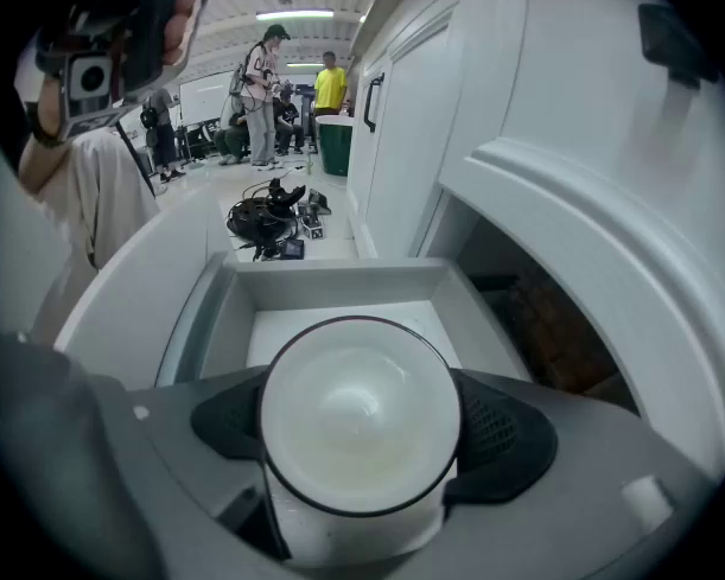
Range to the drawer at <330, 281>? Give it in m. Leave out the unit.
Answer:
0.152
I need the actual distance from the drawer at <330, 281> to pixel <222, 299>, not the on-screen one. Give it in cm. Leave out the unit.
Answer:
8.7
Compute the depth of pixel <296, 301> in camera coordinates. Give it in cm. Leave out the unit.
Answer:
16.4
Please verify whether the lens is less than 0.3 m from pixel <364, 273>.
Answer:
yep
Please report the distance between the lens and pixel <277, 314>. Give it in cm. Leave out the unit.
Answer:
16.6
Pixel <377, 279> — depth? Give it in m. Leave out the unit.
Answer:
0.157
